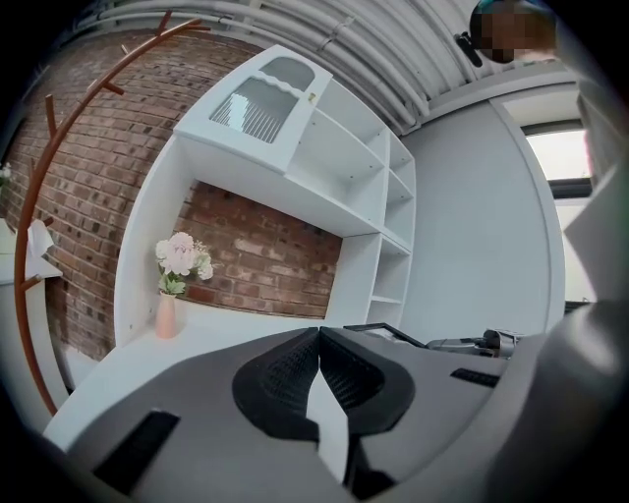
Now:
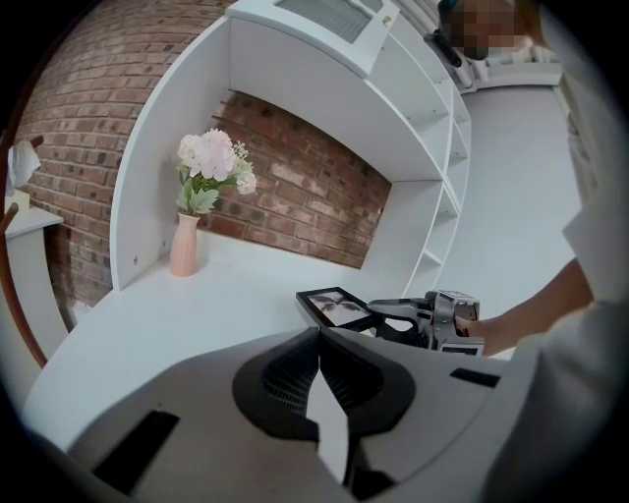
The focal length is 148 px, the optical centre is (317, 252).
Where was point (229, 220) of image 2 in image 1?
[202, 289]
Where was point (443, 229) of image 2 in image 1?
[399, 269]
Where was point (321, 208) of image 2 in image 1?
[281, 271]
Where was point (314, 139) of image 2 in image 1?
[269, 214]
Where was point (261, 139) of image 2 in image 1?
[224, 220]
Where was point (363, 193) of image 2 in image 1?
[319, 250]
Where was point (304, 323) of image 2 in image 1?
hidden
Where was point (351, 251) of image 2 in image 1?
[315, 302]
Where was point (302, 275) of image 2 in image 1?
[267, 332]
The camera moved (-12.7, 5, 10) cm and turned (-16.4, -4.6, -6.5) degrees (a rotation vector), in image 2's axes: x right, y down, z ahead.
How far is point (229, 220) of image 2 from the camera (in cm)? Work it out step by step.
Match in image 1: (202, 289)
Lens distortion: too large to triangulate
Depth by eye ≈ 44.6 cm
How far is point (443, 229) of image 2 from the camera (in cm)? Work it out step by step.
Match in image 1: (399, 269)
Lens distortion: too large to triangulate
Depth by eye ≈ 58.8 cm
